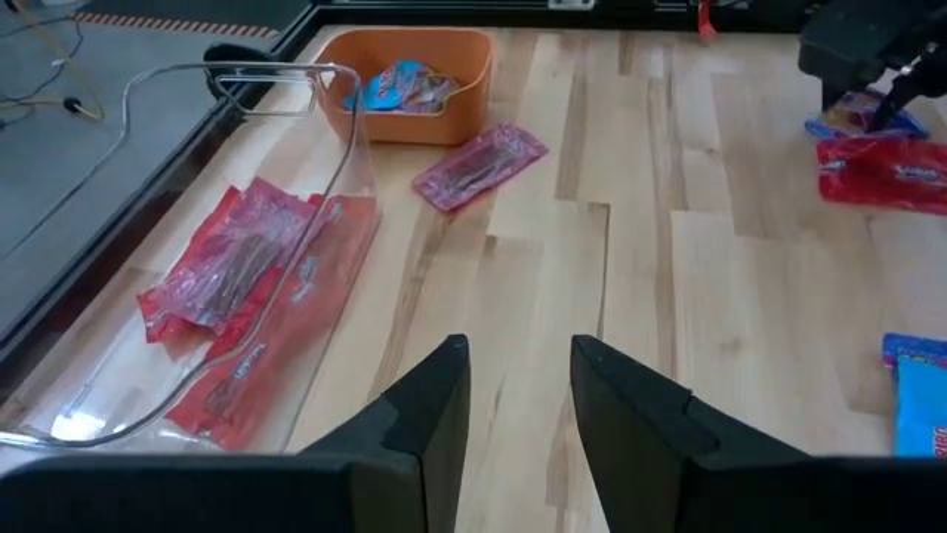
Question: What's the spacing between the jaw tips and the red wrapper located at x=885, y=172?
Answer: 38.9 centimeters.

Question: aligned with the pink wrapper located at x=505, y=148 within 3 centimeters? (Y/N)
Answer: Y

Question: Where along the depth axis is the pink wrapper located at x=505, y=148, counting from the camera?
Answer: About 40.9 centimeters from the camera.

